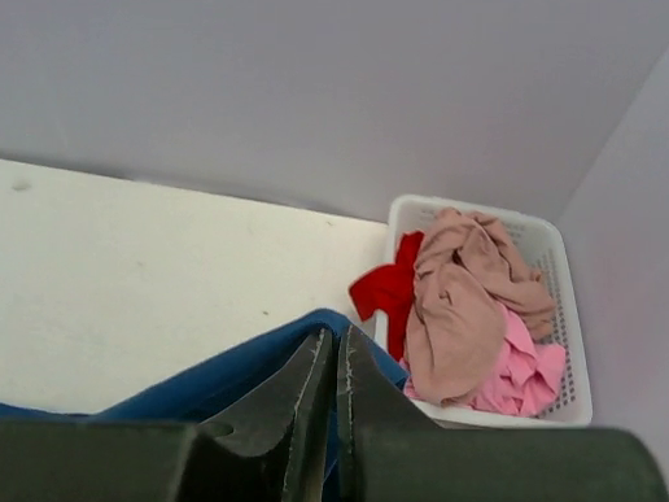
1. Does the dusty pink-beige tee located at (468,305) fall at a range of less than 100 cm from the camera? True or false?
true
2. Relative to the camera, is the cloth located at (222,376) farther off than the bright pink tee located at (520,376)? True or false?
false
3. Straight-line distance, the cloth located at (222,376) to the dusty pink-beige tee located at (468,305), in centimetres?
50.9 cm
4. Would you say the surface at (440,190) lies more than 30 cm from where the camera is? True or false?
true
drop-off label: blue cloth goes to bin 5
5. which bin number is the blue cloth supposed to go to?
The blue cloth goes to bin 5.
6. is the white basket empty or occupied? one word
Occupied
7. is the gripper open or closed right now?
The gripper is closed.
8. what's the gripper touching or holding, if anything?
It's holding a piece of blue fabric.
